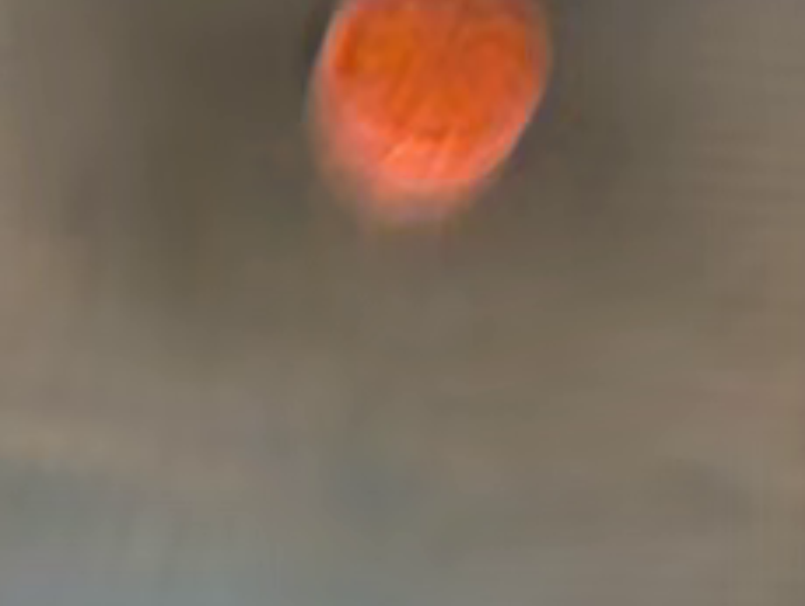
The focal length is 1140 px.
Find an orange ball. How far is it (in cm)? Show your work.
Pixel: (428, 85)
Opposite edges: (326, 34), (520, 131)
Span in the image = √((520 − 326)² + (131 − 34)²) = 217 px
Physical span ≈ 5.1 cm
Depth = focal length × physical span ÷ span in the image = 1140 × 5.1 ÷ 217 = 26.8 cm
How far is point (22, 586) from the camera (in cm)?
28.3
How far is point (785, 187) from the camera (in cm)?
29.2
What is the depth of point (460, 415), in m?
0.287
